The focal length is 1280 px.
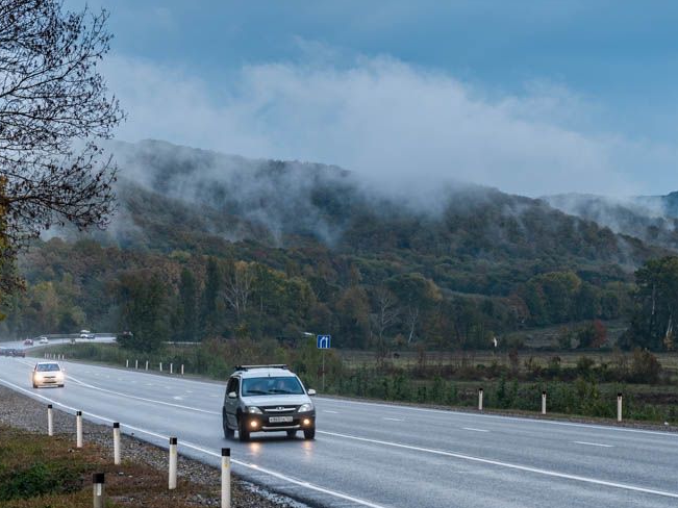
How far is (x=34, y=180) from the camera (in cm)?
2447

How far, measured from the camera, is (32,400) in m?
58.3

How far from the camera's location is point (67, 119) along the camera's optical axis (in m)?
24.7

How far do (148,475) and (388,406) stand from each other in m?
29.1

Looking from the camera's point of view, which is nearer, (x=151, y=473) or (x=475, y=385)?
(x=151, y=473)

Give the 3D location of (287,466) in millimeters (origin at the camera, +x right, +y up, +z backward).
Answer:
(-931, -3962, -24041)

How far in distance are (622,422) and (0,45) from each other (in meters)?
22.1

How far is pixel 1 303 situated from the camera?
2022 inches

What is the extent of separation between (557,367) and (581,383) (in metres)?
23.3

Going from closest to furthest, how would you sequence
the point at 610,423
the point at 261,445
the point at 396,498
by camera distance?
the point at 396,498 → the point at 261,445 → the point at 610,423

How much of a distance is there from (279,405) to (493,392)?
28271mm

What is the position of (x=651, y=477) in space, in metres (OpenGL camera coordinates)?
(4.90, -3.52, -19.78)

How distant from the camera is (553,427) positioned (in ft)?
117

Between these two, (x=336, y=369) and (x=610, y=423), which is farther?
(x=336, y=369)

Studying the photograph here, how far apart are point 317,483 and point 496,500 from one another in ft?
14.6

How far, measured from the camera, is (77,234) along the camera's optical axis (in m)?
25.7

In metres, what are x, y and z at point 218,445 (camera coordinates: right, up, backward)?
(-2.79, -4.46, -30.30)

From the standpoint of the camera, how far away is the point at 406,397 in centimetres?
5918

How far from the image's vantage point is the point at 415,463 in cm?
2364

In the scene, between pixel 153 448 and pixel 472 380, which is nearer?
pixel 153 448

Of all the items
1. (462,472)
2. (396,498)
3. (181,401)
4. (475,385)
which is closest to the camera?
(396,498)

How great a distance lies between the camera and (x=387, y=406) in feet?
167

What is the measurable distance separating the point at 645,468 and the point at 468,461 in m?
3.65
